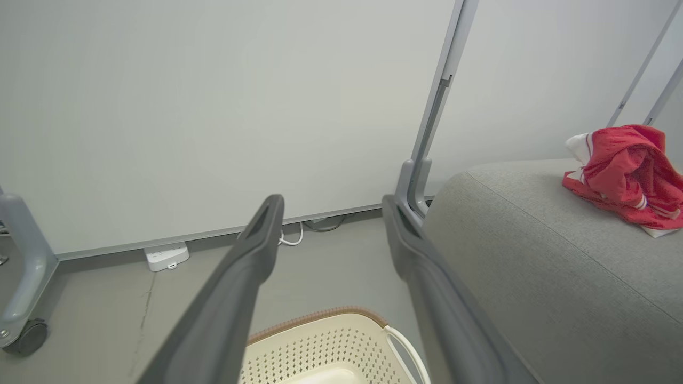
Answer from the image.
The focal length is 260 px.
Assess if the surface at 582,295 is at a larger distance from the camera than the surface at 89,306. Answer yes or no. no
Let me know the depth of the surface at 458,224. 56.0 centimeters
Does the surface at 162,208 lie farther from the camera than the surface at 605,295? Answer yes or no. yes
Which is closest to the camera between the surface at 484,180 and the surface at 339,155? the surface at 484,180
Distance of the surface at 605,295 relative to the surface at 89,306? 94.2 centimeters
